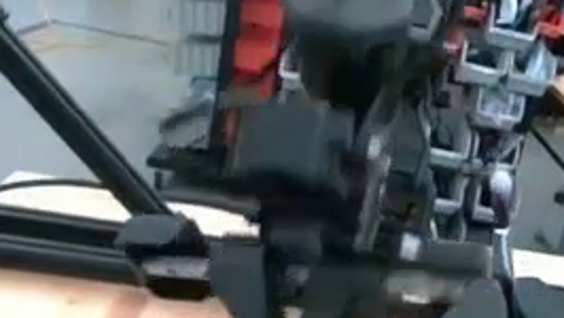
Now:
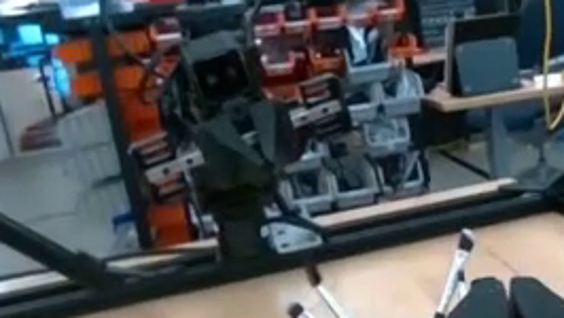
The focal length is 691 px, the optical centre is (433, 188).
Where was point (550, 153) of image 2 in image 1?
out of view
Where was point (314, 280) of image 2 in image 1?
out of view
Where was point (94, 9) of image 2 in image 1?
out of view
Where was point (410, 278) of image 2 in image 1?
out of view
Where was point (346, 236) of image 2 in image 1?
hidden
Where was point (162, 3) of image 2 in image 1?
out of view
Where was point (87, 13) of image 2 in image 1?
out of view
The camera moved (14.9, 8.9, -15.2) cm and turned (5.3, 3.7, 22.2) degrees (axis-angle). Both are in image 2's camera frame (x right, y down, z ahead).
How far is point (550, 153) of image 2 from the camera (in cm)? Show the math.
In image 1: out of view, so can't triangulate
Depth ≈ 403.4 cm
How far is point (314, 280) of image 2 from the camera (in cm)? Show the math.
In image 1: out of view, so can't triangulate
Depth ≈ 70.2 cm
